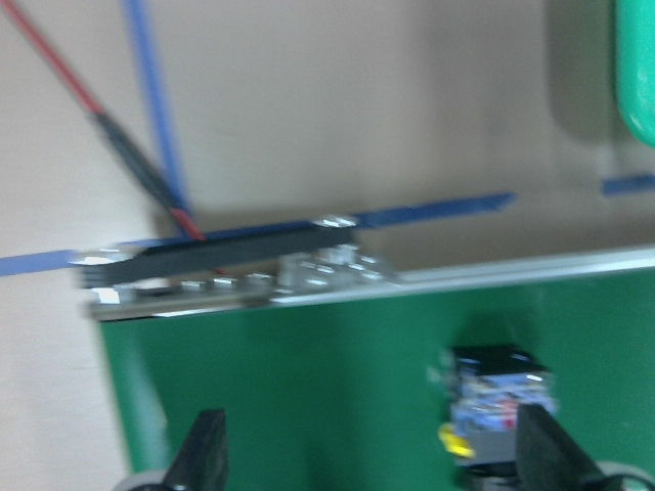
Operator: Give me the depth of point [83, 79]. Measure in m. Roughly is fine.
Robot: 0.25m
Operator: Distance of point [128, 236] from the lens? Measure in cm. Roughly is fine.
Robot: 26cm
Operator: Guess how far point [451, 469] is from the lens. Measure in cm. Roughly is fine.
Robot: 22cm
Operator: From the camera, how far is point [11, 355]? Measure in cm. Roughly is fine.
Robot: 27cm
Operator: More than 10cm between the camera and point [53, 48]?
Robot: yes
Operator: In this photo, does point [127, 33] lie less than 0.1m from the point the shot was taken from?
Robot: no
